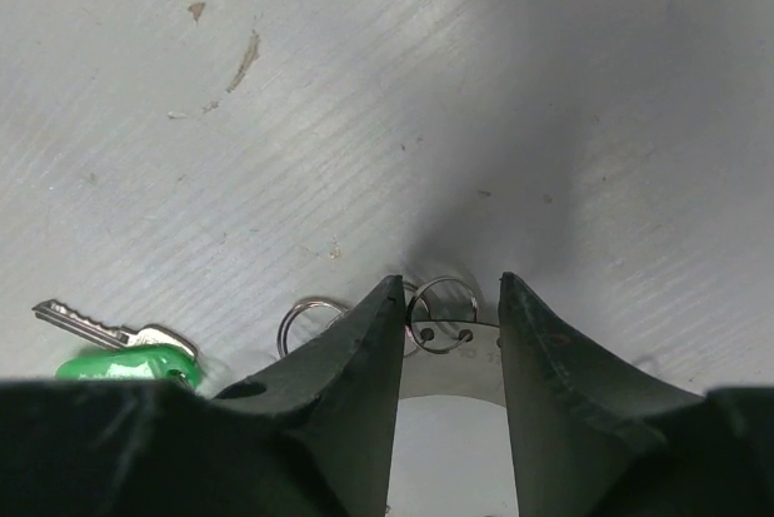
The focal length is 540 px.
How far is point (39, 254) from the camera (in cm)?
16.6
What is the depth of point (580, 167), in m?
0.142
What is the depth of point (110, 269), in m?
0.166
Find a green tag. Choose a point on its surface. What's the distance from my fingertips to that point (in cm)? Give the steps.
Where the fingertips would meet: at (451, 287), depth ≈ 14.9 cm
Green tag: at (144, 361), depth ≈ 17.4 cm
Forward = object depth − fingertip depth = 17.4 − 14.9 = 2.5 cm
Right of the fingertips ≈ -10.0 cm
Down from the fingertips ≈ 2.7 cm
Straight-line distance = √(forward² + right² + down²) = √(2.5² + (-10.0)² + 2.7²) = 10.7 cm
